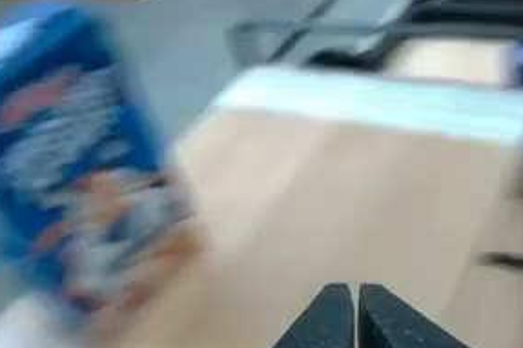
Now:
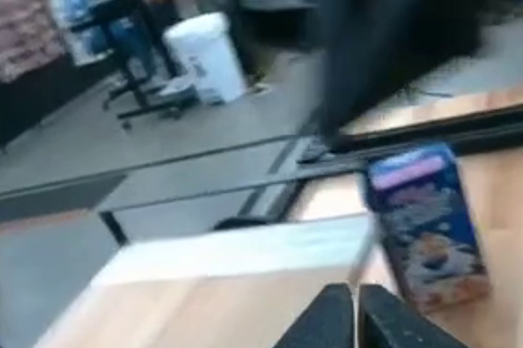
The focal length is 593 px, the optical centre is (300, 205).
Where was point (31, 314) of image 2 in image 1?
hidden
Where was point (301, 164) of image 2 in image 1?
[411, 5]
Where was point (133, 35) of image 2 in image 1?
out of view
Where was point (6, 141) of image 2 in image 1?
out of view
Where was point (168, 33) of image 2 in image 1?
out of view
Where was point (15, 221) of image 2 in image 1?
out of view
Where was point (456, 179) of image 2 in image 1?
out of view
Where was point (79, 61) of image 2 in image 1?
out of view
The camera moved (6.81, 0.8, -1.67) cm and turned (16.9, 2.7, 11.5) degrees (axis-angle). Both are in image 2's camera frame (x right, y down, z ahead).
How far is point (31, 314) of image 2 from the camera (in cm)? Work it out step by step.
In image 1: hidden, so can't triangulate
Depth ~ 252.8 cm
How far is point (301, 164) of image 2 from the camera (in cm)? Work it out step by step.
In image 1: (411, 5)
Lens distortion: small
Without the rotation = (411, 5) rotated by (-16.9, -2.7, -11.5) degrees = (354, 173)
Disparity in x = 354 - 301 = 53 px
Pixels from centre = 354 - 300 = 54 px
Depth = (focal length * move right - pixels from centre * move ahead) / disparity = (593 * 6.81 - 54 * (-1.67)) / 53 = (4038.33 - (-90.18)) / 53 = 4128.51 / 53 = 77.9 cm
